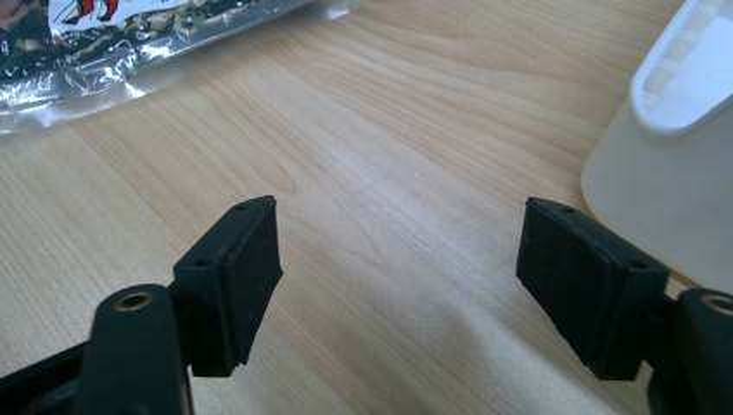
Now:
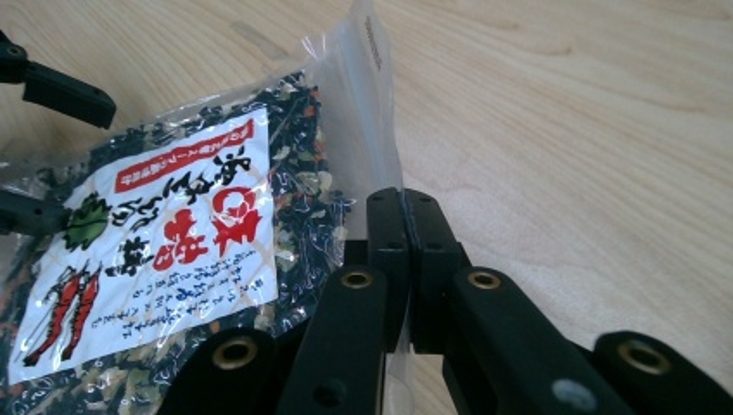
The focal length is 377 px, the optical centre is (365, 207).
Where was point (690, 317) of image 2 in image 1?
[550, 57]
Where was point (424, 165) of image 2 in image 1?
out of view
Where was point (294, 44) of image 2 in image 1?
out of view
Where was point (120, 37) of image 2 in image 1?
out of view
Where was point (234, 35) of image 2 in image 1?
out of view
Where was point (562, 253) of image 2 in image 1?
[467, 30]
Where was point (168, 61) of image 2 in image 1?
out of view
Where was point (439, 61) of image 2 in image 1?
out of view
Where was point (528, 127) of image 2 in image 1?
out of view
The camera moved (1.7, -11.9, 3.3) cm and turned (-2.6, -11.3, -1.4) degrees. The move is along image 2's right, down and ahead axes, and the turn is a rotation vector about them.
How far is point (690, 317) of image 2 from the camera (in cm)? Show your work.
Match in image 1: (550, 57)
Lens distortion: small
With the camera's turn undone = (550, 57) rotated by (2.6, 11.3, 1.4) degrees = (664, 21)
Shift in y = 21 − 317 = -296 px
Pixels from centre = 21 − 207 = -186 px
Depth = (focal length × move down − pixels from centre × move ahead) ÷ shift = (377 × (-11.9) − (-186) × 3.3) ÷ (-296) = (-4486.3 − (-613.8)) ÷ (-296) = -3872.5 ÷ (-296) = 13.1 cm
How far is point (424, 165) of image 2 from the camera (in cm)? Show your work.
Match in image 1: out of view, so can't triangulate
Depth by eye ≈ 17.7 cm
